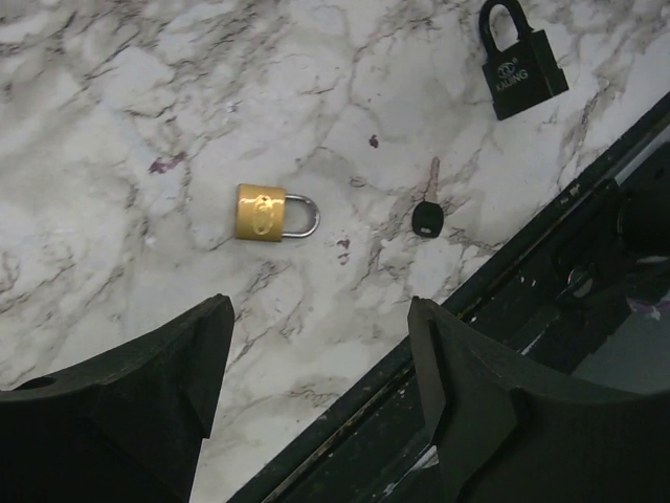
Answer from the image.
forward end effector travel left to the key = 151 mm
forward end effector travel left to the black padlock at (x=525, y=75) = 213 mm
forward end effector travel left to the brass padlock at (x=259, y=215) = 114 mm
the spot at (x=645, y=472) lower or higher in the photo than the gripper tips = lower
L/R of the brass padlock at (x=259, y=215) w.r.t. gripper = left
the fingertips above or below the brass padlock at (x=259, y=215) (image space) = below
